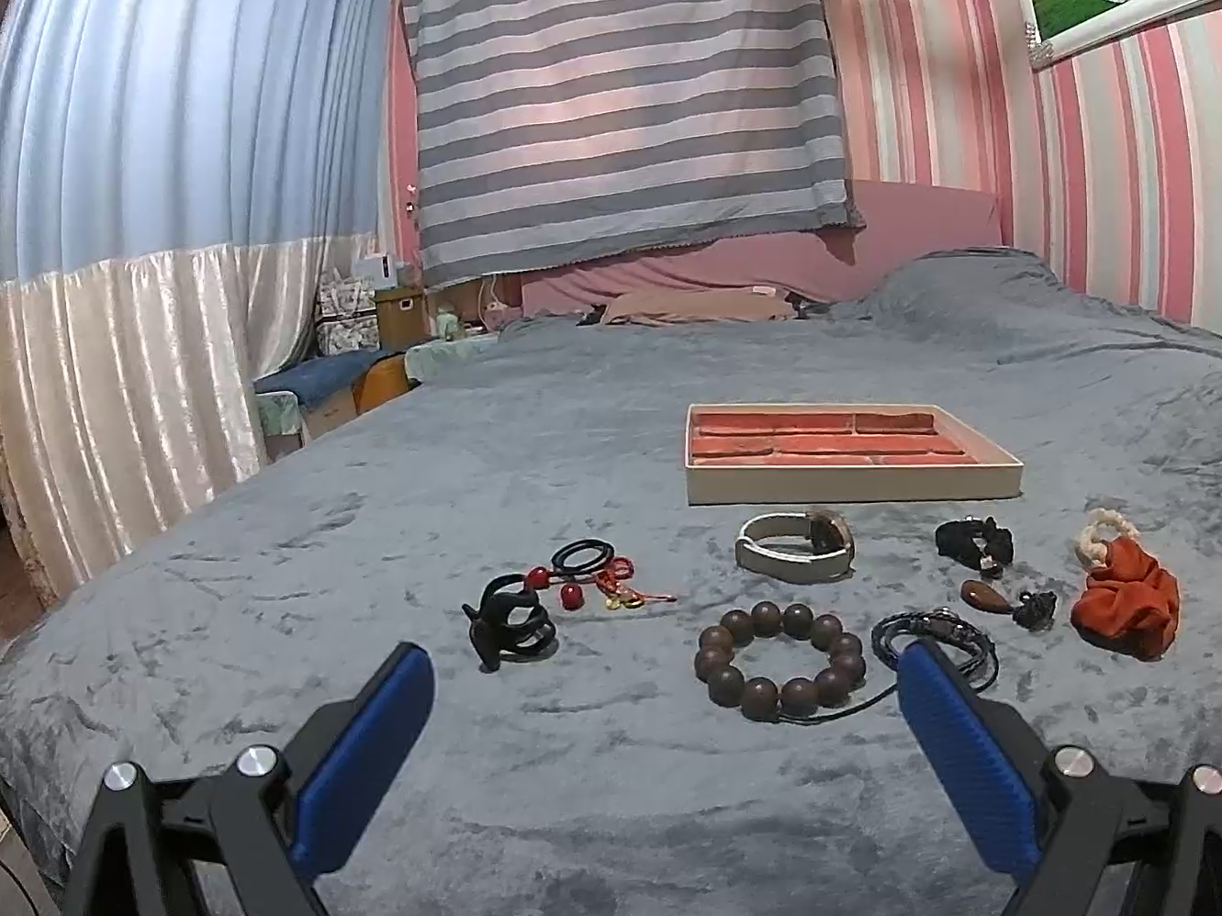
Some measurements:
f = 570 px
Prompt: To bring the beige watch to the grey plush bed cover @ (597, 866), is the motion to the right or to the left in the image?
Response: left

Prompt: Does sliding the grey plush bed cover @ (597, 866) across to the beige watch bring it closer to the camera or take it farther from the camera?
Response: farther

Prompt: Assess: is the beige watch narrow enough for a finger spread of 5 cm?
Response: no

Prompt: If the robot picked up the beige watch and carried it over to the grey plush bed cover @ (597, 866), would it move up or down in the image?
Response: down

